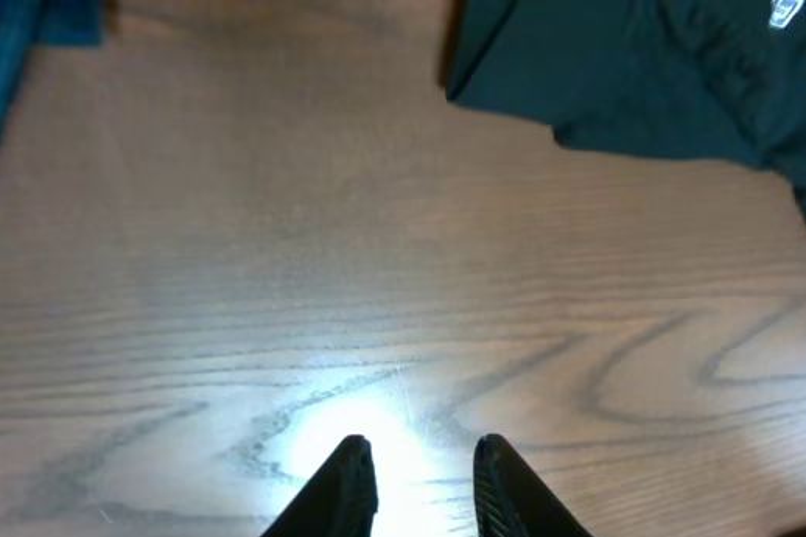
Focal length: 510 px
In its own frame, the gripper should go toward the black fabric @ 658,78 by 0.140 meters right and 0.049 meters up.
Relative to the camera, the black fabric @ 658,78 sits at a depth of 0.301 meters.
